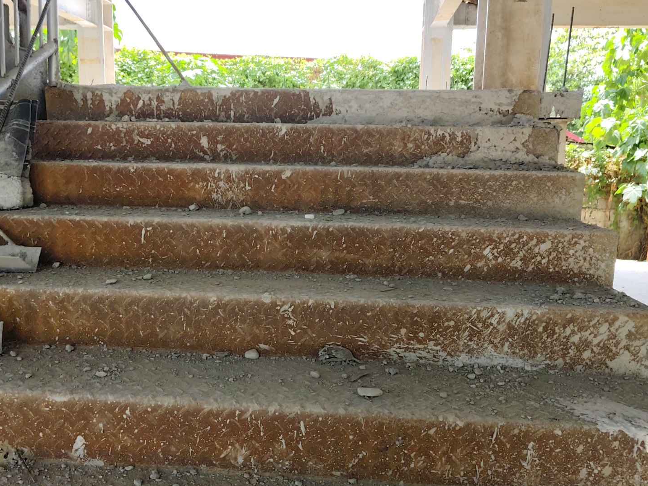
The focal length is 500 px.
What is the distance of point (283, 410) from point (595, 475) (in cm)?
73

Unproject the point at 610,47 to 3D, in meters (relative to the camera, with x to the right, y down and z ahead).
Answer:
(3.78, -2.58, 6.66)

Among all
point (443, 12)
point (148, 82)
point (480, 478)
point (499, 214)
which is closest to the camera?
point (480, 478)

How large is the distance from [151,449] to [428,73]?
6.77 metres

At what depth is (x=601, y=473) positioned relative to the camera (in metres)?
1.16

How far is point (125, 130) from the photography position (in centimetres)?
206

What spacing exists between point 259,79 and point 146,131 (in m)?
6.56

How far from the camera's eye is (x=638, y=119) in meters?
7.22

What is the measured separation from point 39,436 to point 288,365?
64cm

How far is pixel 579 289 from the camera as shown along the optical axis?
5.12 feet

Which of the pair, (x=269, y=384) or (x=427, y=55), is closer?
(x=269, y=384)

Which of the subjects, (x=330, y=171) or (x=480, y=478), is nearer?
(x=480, y=478)

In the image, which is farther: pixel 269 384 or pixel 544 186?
pixel 544 186

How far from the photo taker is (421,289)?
1.53 metres

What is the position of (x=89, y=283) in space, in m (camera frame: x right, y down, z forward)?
(-0.71, 0.12, 1.48)

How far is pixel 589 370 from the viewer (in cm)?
140

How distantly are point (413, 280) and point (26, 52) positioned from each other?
6.22 ft

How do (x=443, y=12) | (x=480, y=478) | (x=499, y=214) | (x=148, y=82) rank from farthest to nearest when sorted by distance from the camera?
(x=148, y=82), (x=443, y=12), (x=499, y=214), (x=480, y=478)

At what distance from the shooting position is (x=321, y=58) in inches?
356

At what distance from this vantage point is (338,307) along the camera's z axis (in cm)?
141

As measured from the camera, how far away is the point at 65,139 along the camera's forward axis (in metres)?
2.04

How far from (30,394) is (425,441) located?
957 mm

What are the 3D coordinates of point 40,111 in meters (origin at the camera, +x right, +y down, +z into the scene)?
(-1.30, -0.60, 2.23)
